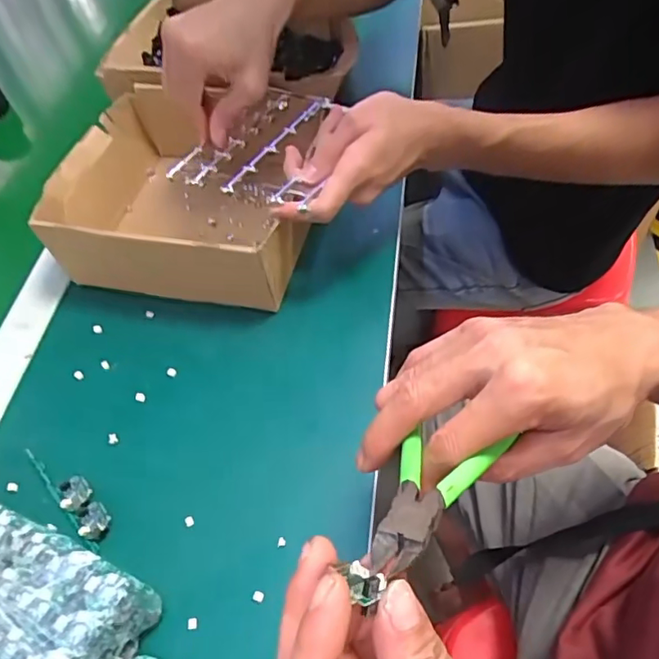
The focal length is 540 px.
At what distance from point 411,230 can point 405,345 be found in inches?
11.01

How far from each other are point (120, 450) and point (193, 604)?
0.135m

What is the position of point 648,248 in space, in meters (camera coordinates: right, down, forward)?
(0.816, -0.199, 1.339)

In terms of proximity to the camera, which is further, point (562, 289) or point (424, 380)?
point (562, 289)

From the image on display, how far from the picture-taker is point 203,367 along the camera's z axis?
0.460 m

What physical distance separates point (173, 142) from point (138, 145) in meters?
0.035

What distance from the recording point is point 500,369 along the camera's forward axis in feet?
0.765

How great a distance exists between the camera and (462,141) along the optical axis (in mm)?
460

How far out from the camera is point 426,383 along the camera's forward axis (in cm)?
25.0

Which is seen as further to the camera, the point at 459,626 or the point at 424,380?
the point at 459,626

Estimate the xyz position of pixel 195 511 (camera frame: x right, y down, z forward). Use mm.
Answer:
(-95, 132, 381)

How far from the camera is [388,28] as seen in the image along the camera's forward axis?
0.821 m

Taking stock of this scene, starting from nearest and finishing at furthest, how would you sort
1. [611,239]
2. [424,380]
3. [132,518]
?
1. [424,380]
2. [132,518]
3. [611,239]

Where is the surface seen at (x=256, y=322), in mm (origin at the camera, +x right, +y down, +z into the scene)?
(-61, -2, 482)

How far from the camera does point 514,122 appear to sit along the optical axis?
0.460m

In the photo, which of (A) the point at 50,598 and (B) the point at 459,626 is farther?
(B) the point at 459,626

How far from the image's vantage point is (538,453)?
247 mm

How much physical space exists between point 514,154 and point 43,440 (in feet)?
1.448

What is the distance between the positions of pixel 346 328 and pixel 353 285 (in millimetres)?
46

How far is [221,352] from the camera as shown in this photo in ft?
1.535

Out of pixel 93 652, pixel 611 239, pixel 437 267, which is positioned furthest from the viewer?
pixel 437 267

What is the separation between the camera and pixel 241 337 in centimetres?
47.5

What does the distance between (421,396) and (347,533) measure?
150mm
